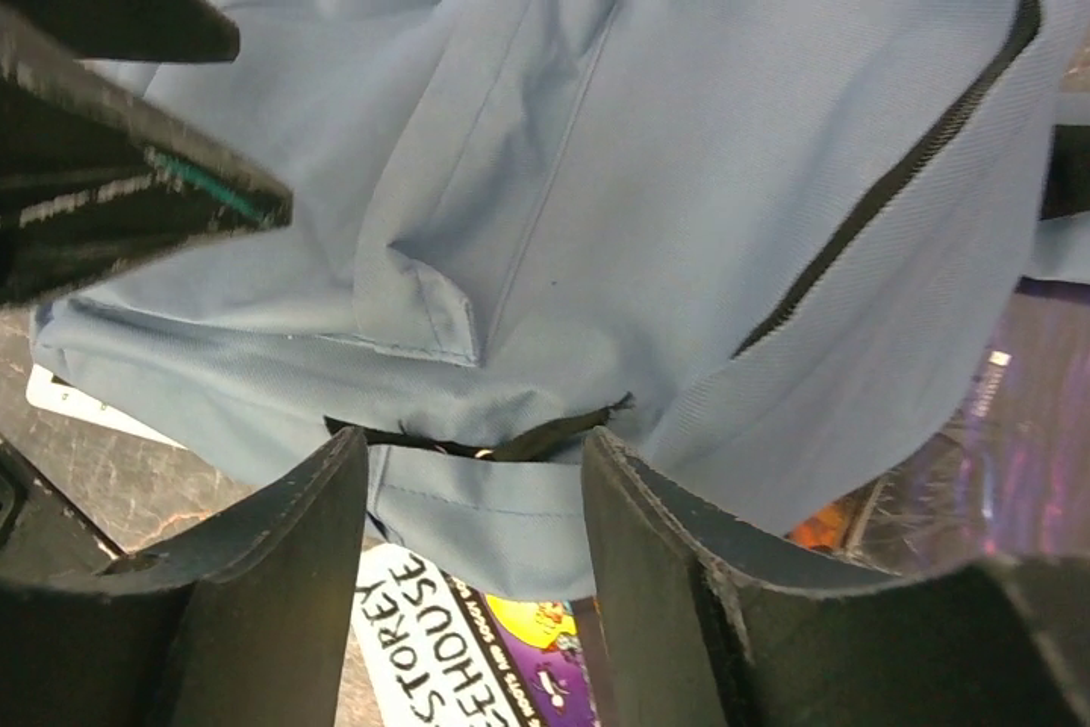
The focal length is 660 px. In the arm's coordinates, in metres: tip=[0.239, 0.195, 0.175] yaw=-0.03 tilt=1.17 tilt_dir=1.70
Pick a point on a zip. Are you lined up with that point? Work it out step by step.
Zip: at (784, 309)
Spot straight below the gripper: (551, 468)
Offset right in the picture ~ 0.070 m
Offset up in the picture ~ 0.031 m
Picture right, in the arm's axes = (cos(yaw), sin(yaw)) = (cos(-0.03), sin(-0.03)) = (1.000, -0.030)
Picture up, in the arm's axes = (-sin(yaw), cos(yaw)) = (0.030, 1.000)
Move = offset right * picture right + offset up * picture up = 0.070 * (1.000, -0.030) + 0.031 * (0.030, 1.000) = (0.071, 0.029) m
Goal = tip + move = (0.239, 0.195) + (0.071, 0.029) = (0.310, 0.224) m
Distance to move = sqrt(0.071**2 + 0.029**2) = 0.077 m
Lined up (within 0.02 m)? 0.077 >= 0.02, so no
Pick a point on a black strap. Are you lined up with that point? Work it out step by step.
Black strap: at (1087, 150)
Spot straight below the gripper: (551, 468)
Offset right in the picture ~ 0.178 m
Offset up in the picture ~ 0.105 m
Picture right, in the arm's axes = (cos(yaw), sin(yaw)) = (cos(-0.03), sin(-0.03)) = (1.000, -0.030)
Picture up, in the arm's axes = (-sin(yaw), cos(yaw)) = (0.030, 1.000)
Move = offset right * picture right + offset up * picture up = 0.178 * (1.000, -0.030) + 0.105 * (0.030, 1.000) = (0.181, 0.100) m
Goal = tip + move = (0.239, 0.195) + (0.181, 0.100) = (0.420, 0.295) m
Distance to move = sqrt(0.181**2 + 0.100**2) = 0.207 m
Lined up (within 0.02 m)? 0.207 >= 0.02, so no
